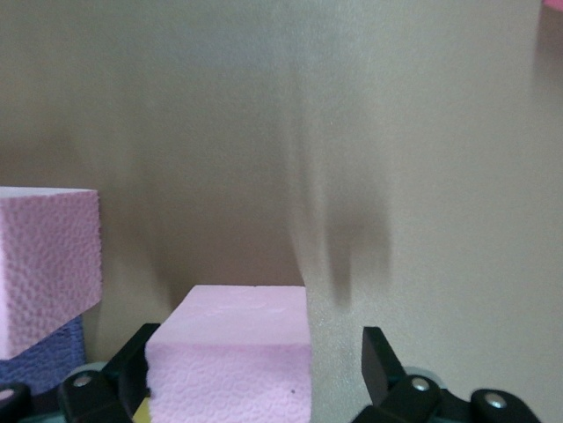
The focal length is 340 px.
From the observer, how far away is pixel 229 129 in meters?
0.169

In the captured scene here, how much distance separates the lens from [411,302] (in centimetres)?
17.7

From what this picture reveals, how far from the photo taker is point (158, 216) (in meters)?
0.175

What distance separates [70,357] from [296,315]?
0.401 ft

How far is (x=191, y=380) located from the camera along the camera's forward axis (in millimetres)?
119

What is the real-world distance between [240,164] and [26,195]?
0.292 feet

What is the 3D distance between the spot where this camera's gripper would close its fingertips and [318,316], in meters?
0.033

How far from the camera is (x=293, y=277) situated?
0.581ft

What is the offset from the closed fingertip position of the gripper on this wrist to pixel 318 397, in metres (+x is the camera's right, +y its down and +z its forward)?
(0.029, 0.037, 0.021)

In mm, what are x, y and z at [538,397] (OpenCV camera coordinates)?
(136, 98, 182)

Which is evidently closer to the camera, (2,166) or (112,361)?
(112,361)

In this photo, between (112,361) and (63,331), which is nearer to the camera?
(112,361)

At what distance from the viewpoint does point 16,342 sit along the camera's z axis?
12.5 centimetres

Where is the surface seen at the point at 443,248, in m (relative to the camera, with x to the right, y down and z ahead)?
(0.081, 0.017, 0.173)

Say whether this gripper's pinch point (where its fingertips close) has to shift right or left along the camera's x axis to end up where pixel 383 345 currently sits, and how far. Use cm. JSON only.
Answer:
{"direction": "right", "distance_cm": 4.8}

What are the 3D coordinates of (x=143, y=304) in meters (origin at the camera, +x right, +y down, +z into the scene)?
(-0.075, 0.047, 0.181)

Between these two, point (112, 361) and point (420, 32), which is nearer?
point (112, 361)

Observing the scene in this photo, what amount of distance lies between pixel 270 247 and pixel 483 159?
115 mm

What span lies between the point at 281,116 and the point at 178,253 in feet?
0.287

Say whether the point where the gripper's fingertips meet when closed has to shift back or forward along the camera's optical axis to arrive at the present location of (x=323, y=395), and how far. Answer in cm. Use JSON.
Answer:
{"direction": "forward", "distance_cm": 2.0}

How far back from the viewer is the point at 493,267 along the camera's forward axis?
6.83 inches

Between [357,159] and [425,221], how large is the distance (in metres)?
0.046

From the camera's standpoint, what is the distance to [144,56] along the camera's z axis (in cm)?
16.5

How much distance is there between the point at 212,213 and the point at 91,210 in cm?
5.9

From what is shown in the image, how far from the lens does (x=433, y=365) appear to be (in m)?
0.181
